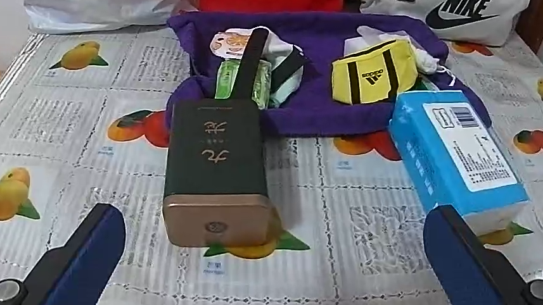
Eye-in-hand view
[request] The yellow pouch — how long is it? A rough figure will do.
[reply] approximately 0.10 m
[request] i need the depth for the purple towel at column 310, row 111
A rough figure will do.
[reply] approximately 0.40 m
